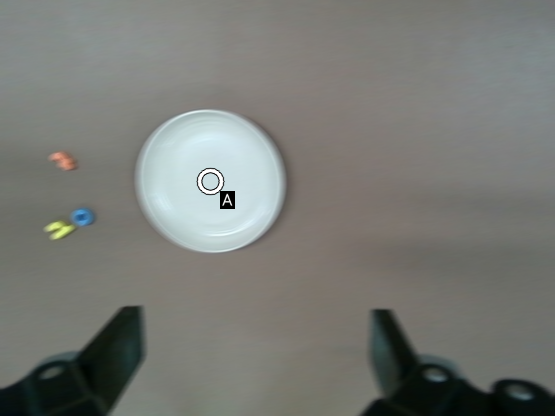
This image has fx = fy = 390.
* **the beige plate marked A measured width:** 0.20 metres.
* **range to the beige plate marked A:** 0.55 metres.
